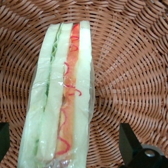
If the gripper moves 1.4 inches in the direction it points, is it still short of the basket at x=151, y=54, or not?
yes

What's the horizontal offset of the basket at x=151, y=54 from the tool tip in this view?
right: 10.0 centimetres

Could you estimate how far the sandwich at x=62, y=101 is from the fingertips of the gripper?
~3.1 centimetres

